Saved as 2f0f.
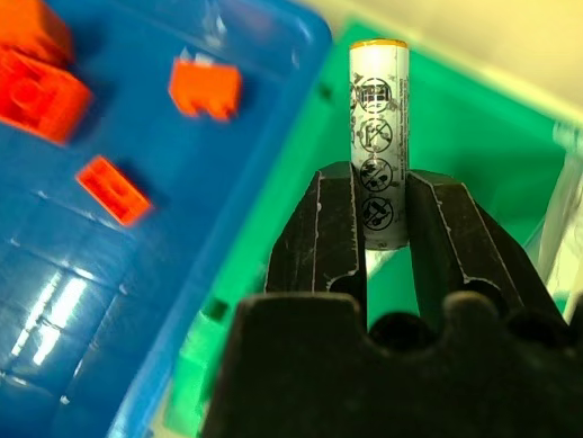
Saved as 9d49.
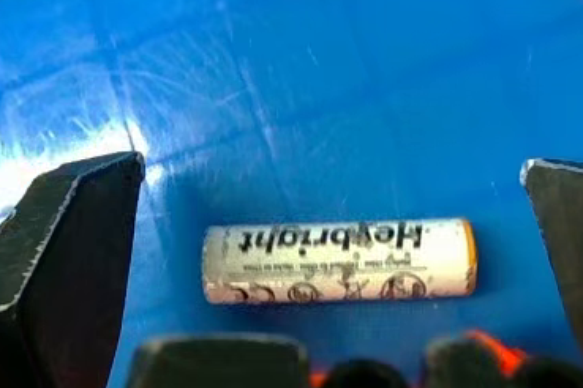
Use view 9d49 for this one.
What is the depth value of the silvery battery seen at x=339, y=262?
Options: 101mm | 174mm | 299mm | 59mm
101mm

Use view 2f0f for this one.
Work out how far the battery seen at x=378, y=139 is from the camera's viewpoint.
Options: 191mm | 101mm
101mm

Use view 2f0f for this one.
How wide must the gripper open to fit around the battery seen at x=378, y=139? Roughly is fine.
13mm

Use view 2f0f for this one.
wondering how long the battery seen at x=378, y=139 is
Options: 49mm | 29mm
49mm

